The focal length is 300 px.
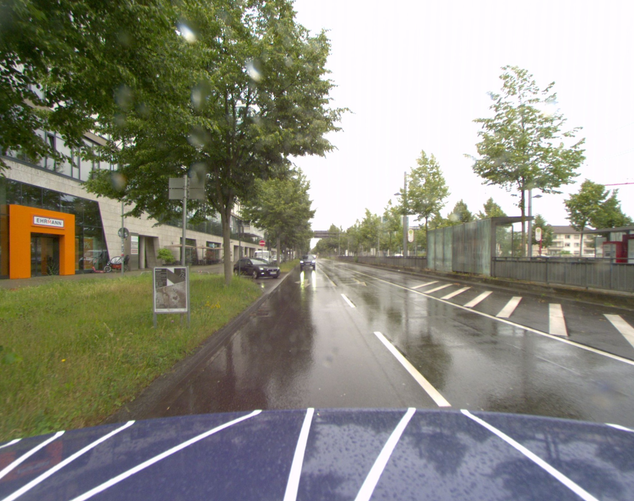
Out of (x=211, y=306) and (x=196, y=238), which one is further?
(x=196, y=238)

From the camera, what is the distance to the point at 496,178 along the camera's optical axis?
37.2ft

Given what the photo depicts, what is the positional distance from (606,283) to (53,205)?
43420mm

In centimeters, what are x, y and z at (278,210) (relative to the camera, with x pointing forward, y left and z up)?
(2802, 364, 372)

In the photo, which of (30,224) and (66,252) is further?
(66,252)

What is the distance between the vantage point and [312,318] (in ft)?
26.3

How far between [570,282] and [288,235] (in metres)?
31.8

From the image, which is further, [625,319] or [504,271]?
[504,271]

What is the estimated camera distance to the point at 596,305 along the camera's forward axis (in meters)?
8.34

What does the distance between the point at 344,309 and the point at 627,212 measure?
128 feet

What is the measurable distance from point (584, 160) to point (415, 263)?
13060 mm

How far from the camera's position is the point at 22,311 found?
644cm

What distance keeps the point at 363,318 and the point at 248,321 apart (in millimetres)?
3010

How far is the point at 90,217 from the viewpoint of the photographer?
3985 centimetres

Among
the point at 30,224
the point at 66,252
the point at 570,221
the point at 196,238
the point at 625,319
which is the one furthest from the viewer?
the point at 196,238

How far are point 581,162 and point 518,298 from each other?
5336 mm

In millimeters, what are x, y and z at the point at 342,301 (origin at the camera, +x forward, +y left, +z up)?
(10881, -927, -1855)

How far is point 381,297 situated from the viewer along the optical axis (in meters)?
11.6

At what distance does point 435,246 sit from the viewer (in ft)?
63.6

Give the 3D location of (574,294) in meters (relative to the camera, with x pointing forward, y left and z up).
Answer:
(9.05, -7.66, -1.32)

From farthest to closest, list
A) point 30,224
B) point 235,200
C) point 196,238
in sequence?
point 196,238
point 30,224
point 235,200

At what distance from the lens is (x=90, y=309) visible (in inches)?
297

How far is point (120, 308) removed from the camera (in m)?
7.67
